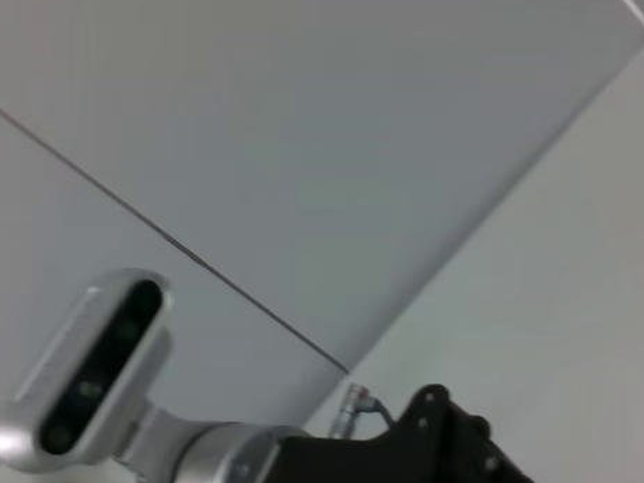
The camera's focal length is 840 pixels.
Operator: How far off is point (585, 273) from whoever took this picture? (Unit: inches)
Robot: Its depth is about 25.1 inches.
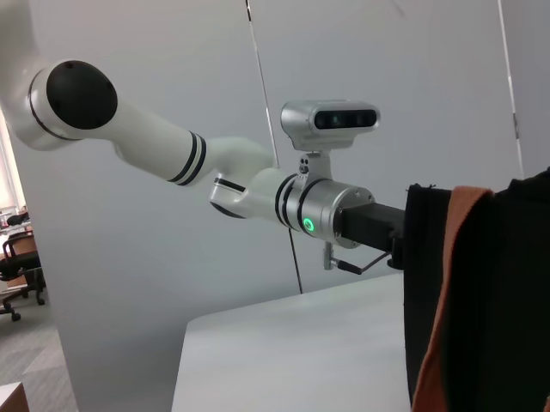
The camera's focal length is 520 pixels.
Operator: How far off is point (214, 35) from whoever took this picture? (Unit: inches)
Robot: Its depth is about 31.1 inches.
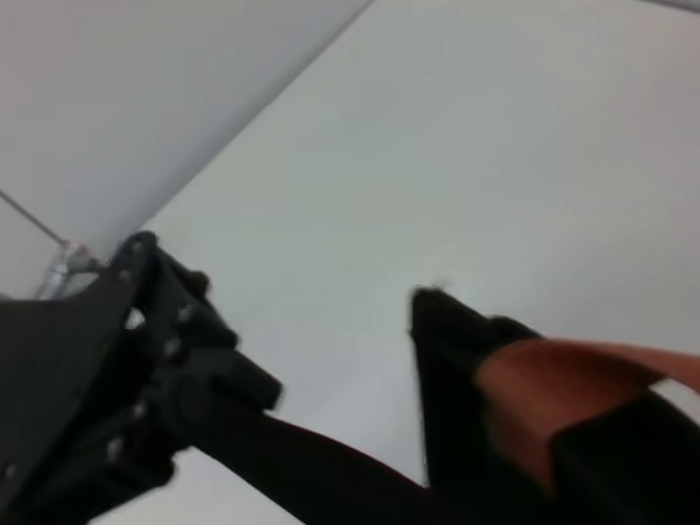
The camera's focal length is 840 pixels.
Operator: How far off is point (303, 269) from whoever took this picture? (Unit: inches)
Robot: Its depth is about 23.4 inches.
